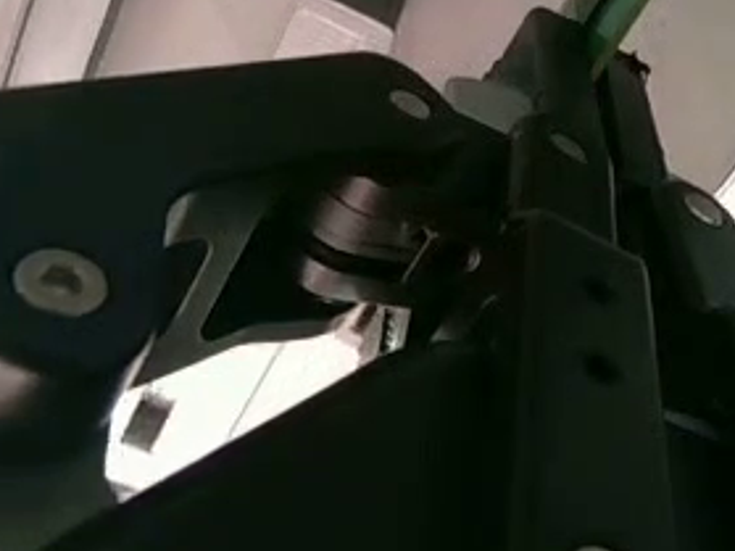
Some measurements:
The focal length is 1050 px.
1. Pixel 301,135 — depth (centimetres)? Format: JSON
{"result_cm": 10.5}
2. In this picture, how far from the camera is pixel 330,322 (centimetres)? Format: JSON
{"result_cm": 11.5}
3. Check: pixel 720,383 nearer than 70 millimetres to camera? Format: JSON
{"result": false}
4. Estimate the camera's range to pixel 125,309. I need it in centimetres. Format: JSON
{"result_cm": 8.0}
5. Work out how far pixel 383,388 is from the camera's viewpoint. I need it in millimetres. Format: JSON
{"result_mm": 85}
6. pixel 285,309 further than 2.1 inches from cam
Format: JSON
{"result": true}
